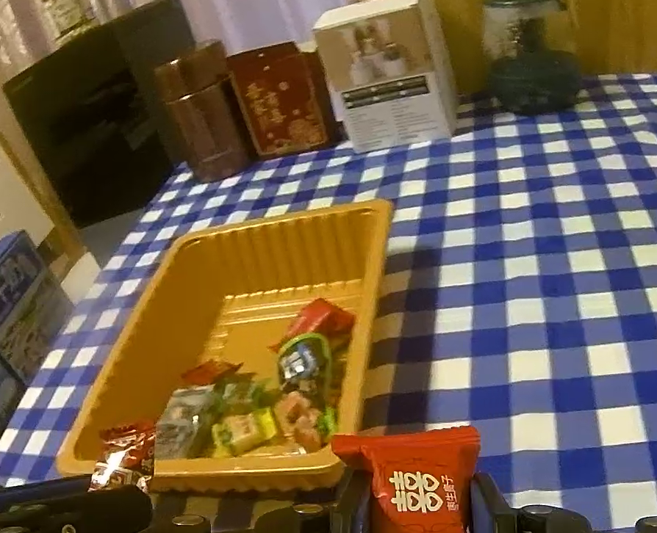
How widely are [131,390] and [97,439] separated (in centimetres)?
5.3

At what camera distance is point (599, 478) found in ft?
0.85

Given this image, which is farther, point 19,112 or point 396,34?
point 19,112

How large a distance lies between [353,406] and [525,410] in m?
0.11

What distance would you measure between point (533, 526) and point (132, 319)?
15.74 inches

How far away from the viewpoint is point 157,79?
0.73 metres

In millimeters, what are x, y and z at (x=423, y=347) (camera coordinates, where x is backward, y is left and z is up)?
(-393, -69, -59)

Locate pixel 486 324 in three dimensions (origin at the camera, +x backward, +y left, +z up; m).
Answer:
(-0.391, -0.116, -0.041)

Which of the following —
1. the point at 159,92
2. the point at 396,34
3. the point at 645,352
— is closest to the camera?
the point at 645,352

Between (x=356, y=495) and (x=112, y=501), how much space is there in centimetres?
10.1

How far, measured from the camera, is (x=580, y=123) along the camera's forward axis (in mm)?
608

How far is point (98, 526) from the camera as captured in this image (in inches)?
6.13

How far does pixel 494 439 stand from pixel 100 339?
1.394 feet

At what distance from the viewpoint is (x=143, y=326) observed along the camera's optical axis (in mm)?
436

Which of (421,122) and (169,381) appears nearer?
(169,381)

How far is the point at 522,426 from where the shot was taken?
0.31 m

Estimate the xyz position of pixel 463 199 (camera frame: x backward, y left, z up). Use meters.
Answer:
(-0.544, -0.134, 0.070)

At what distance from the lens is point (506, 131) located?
0.64 meters

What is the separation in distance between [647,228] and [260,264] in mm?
349

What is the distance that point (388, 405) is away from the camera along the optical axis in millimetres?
359

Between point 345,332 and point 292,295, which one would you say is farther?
point 292,295

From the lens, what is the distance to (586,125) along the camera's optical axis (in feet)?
1.98

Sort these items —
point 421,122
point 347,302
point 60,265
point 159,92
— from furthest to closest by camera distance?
point 60,265, point 159,92, point 421,122, point 347,302
